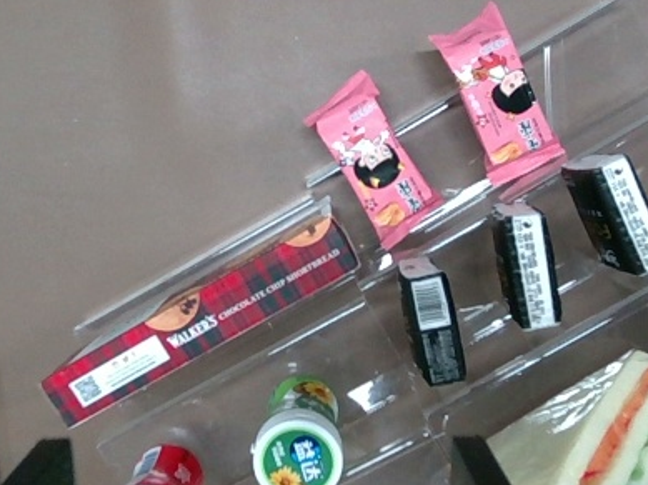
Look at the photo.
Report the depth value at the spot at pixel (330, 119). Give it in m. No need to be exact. 0.47 meters.
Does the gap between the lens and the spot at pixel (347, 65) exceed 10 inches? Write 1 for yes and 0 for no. 1
